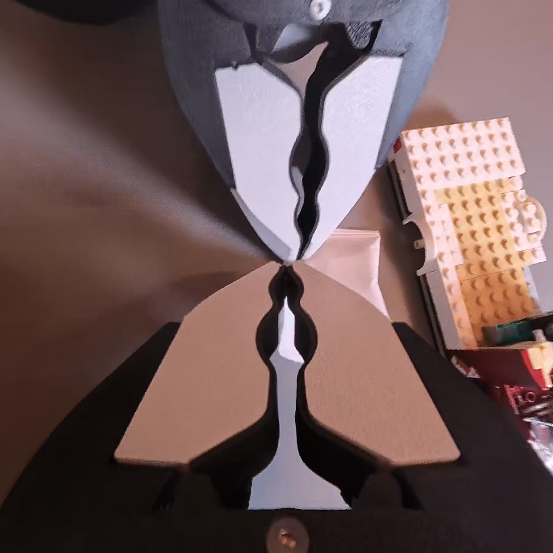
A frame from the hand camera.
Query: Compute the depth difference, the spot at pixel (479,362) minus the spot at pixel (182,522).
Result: about 108 millimetres
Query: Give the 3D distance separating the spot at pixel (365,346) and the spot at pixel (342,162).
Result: about 83 millimetres
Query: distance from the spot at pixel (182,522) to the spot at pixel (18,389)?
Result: about 146 millimetres
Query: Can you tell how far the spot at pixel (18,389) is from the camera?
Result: about 158 millimetres
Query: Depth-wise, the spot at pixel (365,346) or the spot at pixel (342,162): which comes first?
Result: the spot at pixel (365,346)
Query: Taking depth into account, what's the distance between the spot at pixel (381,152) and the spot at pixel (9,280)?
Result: about 170 millimetres
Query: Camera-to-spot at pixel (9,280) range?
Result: about 166 millimetres
